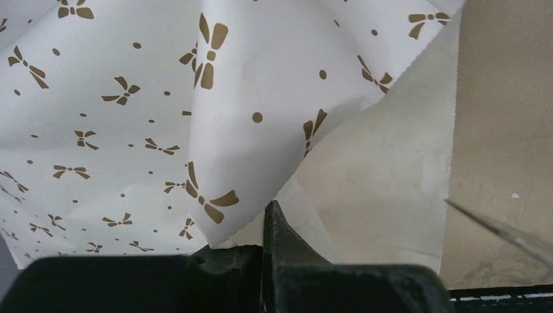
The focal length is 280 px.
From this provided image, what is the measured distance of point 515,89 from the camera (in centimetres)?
22.1

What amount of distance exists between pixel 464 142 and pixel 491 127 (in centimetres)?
2.3

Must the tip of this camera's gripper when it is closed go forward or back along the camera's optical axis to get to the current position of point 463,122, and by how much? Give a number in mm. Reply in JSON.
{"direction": "forward", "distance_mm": 87}

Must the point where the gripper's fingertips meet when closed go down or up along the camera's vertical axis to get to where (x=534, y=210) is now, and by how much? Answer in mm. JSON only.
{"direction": "down", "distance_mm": 22}

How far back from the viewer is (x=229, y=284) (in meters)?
0.043

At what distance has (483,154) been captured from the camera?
240 millimetres

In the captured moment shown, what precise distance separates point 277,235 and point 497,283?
0.297 metres

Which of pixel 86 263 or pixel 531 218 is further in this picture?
pixel 531 218

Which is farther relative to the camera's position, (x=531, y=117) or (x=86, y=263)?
(x=531, y=117)

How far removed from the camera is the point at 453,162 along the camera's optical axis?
246 millimetres

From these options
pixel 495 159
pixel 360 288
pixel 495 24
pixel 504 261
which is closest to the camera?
pixel 360 288

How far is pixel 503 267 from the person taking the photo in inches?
10.51

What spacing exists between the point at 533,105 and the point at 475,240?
12.9cm

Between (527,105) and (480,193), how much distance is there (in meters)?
0.081

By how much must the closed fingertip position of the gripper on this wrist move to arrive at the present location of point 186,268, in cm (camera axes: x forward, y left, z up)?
(-11.5, 0.4, 1.1)

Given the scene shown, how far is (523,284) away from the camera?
26.9 centimetres

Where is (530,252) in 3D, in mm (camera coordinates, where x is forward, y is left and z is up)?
(258, -232, -86)

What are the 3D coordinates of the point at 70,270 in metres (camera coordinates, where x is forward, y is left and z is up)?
(0.032, 0.024, -0.013)

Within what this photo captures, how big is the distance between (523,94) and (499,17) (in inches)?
2.47

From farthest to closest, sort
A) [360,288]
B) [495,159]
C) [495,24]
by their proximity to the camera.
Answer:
1. [495,159]
2. [495,24]
3. [360,288]

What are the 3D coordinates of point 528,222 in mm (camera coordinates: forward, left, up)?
(250, -224, -56)

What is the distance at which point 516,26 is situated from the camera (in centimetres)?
20.9

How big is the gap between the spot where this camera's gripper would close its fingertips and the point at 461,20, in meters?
0.207

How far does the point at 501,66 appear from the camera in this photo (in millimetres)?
218

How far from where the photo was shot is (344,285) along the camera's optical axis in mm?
31

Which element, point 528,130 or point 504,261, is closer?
point 528,130

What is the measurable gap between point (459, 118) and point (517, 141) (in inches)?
2.02
